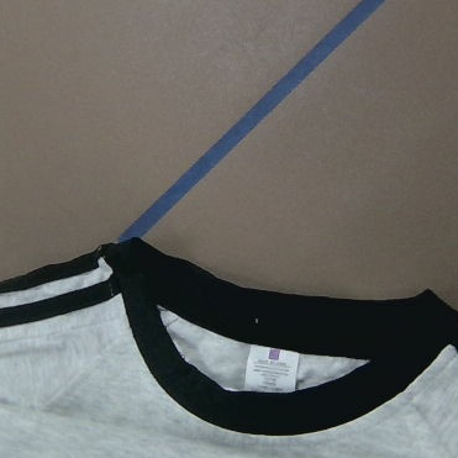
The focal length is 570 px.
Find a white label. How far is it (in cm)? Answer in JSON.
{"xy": [273, 366], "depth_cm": 29.1}
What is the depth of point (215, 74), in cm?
33.9
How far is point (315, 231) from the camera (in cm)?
30.3
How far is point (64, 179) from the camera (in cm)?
34.7
